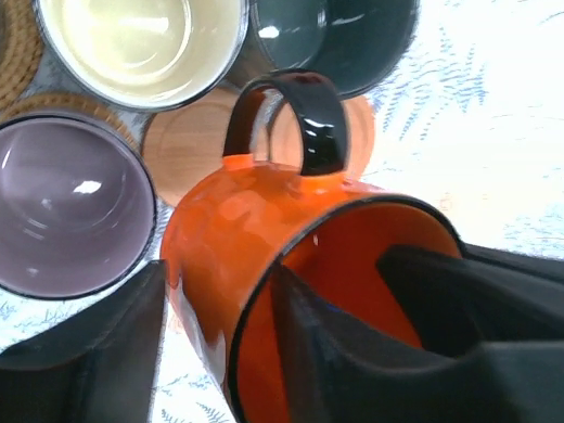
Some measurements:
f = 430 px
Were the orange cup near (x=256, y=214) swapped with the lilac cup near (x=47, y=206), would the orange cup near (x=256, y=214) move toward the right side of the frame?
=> no
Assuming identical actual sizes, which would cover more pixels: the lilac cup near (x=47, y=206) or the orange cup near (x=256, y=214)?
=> the orange cup
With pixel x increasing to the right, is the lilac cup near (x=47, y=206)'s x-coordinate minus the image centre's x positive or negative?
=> negative
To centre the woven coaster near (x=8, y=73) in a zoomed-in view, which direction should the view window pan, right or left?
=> left
